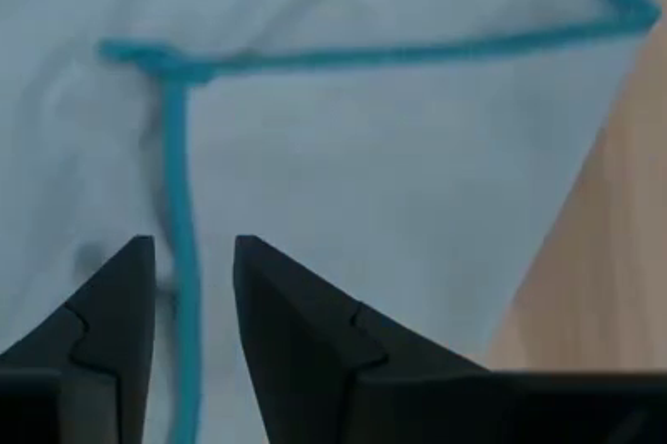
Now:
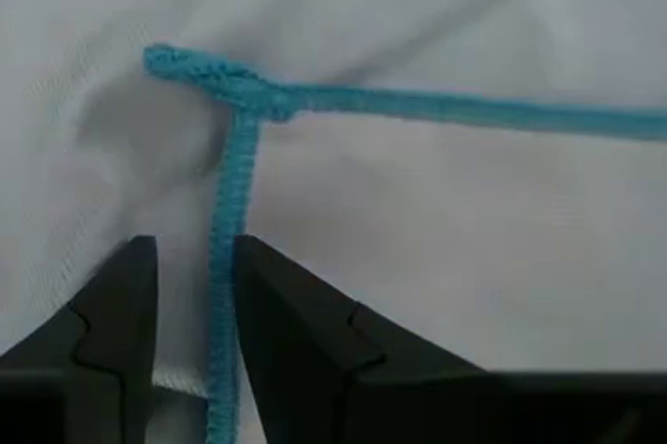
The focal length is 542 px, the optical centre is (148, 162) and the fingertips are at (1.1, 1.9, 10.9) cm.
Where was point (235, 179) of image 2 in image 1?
[175, 139]
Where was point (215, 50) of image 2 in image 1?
[145, 38]
